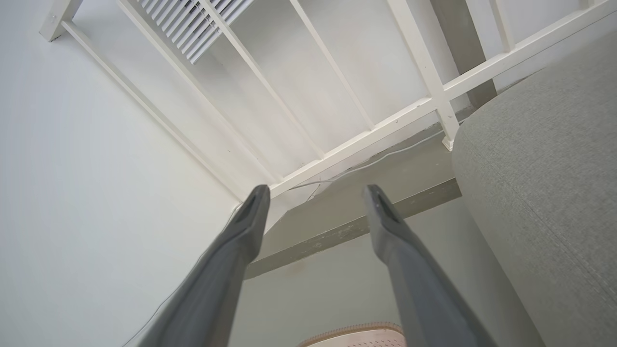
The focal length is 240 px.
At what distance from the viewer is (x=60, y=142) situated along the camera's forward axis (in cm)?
69.7

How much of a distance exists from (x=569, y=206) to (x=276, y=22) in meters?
0.91

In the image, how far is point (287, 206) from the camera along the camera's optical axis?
109.5 cm

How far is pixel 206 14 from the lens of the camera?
0.68 meters

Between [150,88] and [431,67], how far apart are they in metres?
0.90

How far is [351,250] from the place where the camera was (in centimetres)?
76.0

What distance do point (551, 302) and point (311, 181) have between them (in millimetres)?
940

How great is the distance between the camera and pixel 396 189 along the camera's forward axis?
2.423 feet

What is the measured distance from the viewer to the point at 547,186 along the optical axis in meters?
0.22

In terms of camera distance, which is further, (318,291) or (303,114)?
(303,114)

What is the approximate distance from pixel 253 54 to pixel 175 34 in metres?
0.27

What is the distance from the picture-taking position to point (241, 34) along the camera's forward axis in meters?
0.85

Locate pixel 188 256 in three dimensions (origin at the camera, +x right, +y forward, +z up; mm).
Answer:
(-467, 909, -332)

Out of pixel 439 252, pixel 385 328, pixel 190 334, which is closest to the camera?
pixel 190 334

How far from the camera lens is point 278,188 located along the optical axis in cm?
88.7

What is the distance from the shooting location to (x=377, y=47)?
2.721 ft

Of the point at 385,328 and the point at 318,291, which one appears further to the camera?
the point at 318,291

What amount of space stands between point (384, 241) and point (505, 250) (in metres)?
0.31

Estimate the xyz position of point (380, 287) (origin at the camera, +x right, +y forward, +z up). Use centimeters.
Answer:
(18.6, 60.5, -30.2)

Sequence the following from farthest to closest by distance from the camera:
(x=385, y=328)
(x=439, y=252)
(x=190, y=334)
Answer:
1. (x=439, y=252)
2. (x=385, y=328)
3. (x=190, y=334)

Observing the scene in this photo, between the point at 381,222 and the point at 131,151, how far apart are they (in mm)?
957

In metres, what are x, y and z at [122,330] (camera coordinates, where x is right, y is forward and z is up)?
(-0.664, 0.800, -0.571)

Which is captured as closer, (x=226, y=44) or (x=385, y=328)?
(x=385, y=328)
